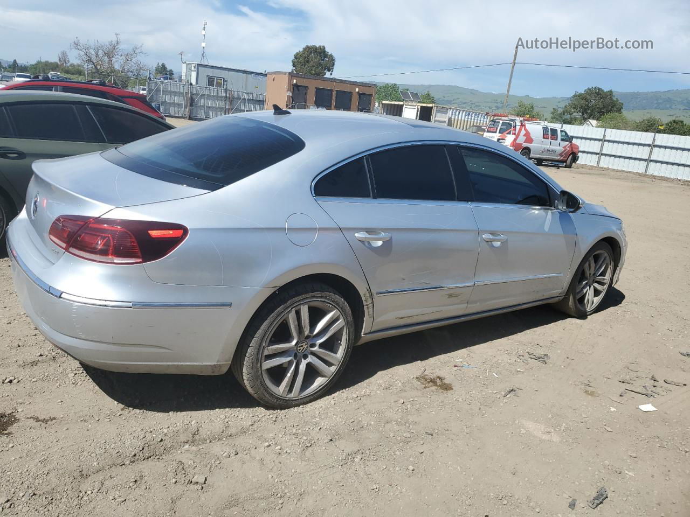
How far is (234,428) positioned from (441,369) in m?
1.63

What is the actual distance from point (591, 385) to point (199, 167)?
3.09 m

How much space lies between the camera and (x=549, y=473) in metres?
2.94

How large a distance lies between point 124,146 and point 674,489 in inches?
150

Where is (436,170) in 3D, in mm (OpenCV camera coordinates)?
(621, -595, 3789)

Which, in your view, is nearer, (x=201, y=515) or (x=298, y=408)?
(x=201, y=515)

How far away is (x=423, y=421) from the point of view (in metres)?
3.31

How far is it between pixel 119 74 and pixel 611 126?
127ft

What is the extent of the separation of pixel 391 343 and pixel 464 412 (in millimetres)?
1016

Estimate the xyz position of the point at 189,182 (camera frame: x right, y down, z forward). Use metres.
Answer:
(-0.81, -0.40, 2.90)

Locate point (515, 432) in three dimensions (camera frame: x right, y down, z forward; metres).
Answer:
(1.01, 1.03, 3.30)

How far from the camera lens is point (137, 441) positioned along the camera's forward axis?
2820 millimetres

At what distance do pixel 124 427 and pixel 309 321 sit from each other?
3.66ft

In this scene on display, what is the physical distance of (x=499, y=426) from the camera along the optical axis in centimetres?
336

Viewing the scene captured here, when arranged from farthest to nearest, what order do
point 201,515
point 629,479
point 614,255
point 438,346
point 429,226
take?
point 614,255, point 438,346, point 429,226, point 629,479, point 201,515

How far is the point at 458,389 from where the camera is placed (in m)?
3.76

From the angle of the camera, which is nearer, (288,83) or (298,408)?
(298,408)

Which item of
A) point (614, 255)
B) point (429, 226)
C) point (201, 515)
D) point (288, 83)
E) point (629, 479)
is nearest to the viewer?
point (201, 515)

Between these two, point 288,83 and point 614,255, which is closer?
point 614,255

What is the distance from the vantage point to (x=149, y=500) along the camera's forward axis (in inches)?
96.0

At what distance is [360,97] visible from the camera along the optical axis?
4884 centimetres

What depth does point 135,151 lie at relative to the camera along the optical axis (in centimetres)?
350

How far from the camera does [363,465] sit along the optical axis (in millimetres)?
2842
